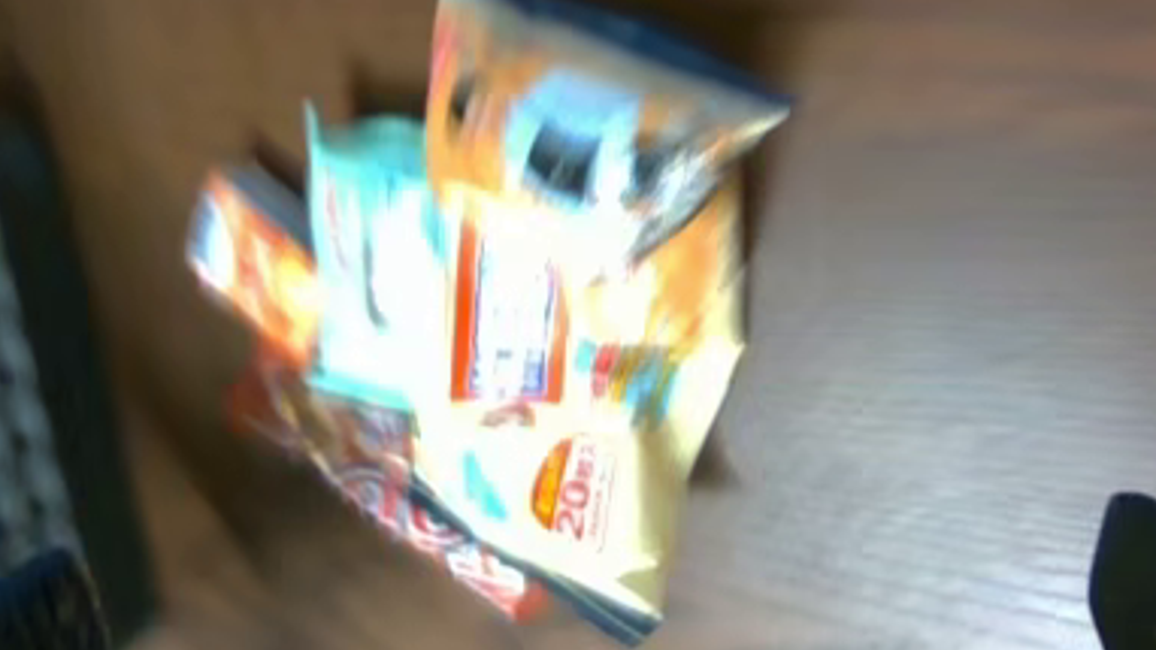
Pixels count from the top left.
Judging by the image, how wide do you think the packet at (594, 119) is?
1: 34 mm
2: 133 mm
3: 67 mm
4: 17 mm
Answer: 3: 67 mm
